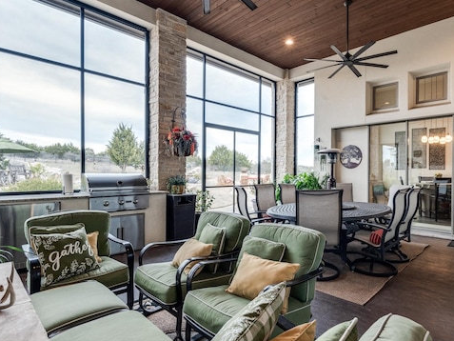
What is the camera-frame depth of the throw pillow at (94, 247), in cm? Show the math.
Opposite edges: (95, 231), (98, 262)
True size across the line of sight ≈ 27.6 cm
Apparent size = √((98 - 95)² + (262 - 231)²) = 31 px
Focal length ≈ 280 px
Distance from the camera = focal length × true size / apparent size = 280 × 27.6 / 31 = 249.3 cm
